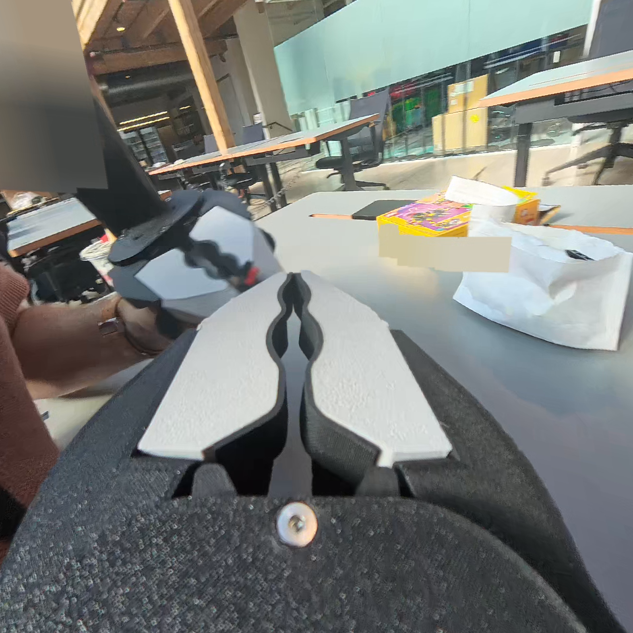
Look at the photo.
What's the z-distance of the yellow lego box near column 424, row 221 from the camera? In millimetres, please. About 449 mm from the camera.
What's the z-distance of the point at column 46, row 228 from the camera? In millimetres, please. About 1676 mm from the camera.
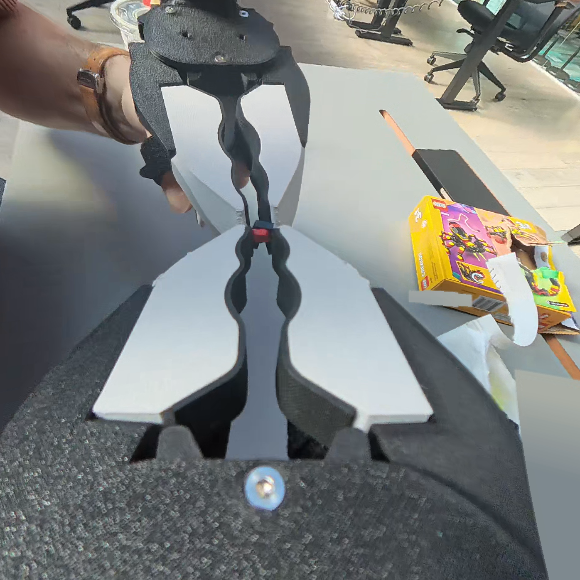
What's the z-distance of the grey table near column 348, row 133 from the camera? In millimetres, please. About 556 mm from the camera.
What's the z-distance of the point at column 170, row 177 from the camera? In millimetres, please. About 174 mm from the camera.
